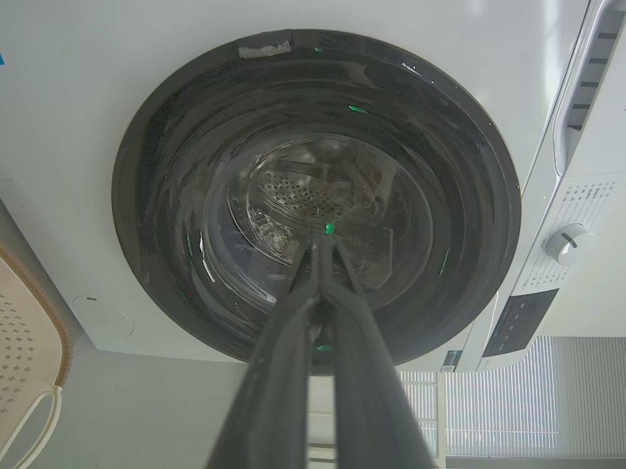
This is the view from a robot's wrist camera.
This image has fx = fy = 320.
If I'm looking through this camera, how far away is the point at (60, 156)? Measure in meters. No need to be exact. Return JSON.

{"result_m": 0.41}

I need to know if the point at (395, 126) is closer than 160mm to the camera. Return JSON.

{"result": false}

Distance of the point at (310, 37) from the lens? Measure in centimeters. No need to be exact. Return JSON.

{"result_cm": 28}

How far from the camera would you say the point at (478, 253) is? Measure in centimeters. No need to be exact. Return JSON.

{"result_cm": 38}

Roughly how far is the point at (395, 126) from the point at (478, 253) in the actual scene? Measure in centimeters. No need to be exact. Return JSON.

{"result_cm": 19}

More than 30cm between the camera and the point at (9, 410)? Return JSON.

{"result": true}

